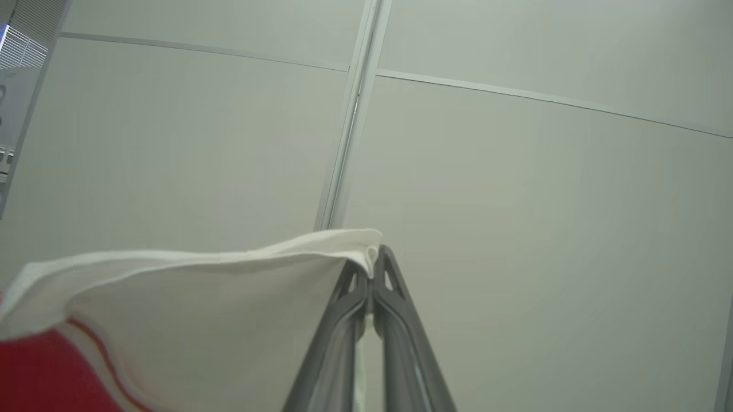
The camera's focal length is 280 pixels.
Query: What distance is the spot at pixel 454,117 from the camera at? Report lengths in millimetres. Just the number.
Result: 731
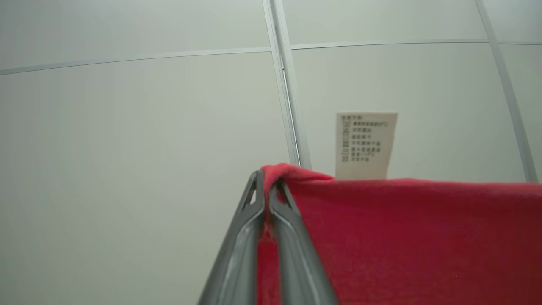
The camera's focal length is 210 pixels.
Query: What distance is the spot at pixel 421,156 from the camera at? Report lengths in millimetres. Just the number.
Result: 793
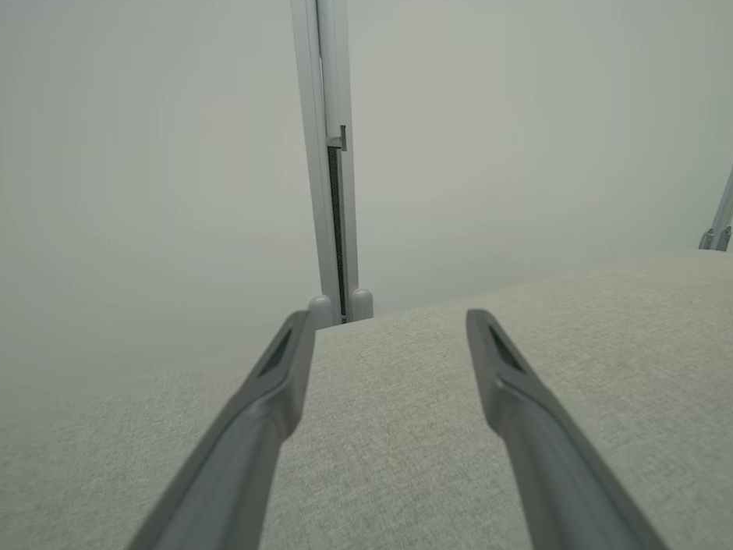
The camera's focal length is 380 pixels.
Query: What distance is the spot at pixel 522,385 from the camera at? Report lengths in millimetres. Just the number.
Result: 75
